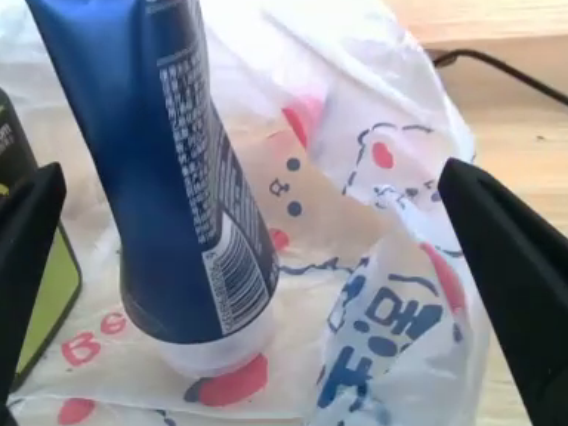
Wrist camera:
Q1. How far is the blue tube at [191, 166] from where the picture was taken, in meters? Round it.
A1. Around 0.10 meters.

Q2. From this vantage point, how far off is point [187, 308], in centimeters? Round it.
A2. I'd estimate 13 centimeters.

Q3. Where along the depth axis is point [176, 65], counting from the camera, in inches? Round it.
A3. It's about 3 inches away.

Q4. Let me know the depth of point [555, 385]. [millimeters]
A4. Point [555, 385] sits about 87 millimeters away.

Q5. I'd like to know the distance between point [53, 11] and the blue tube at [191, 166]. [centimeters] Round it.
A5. Just about 4 centimeters.

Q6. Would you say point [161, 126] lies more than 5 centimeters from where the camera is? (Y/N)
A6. Y

